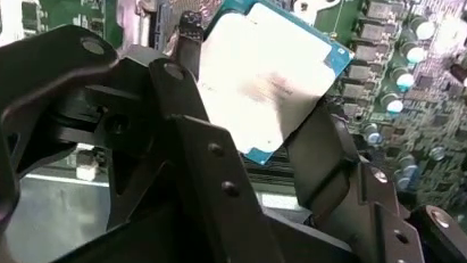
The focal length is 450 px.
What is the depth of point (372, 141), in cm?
23.5
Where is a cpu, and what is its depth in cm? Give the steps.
Position in the image: (270, 83)
Edge pixels: (203, 41), (311, 112)
Size in the image = √((311 - 203)² + (112 - 41)²) = 129 px
Physical size ≈ 4.3 cm
Distance = focal length · physical size / size in the image = 450 · 4.3 / 129 = 15.0 cm
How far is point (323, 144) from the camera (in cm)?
13.7
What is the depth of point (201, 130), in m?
0.089
